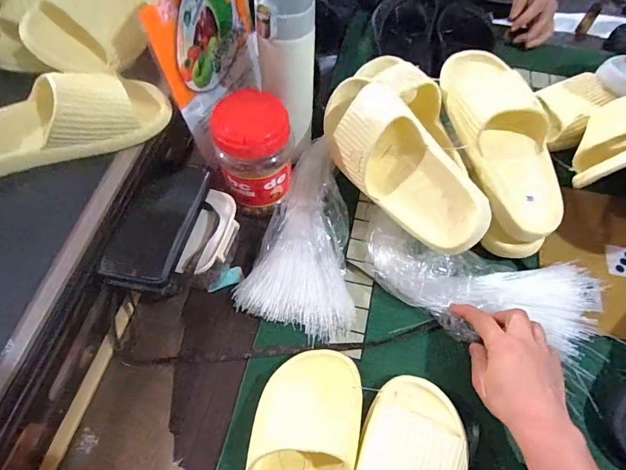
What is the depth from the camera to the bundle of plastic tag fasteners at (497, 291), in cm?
45.5
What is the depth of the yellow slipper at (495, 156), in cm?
47.6
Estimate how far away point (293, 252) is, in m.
0.472
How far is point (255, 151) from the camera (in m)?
0.441
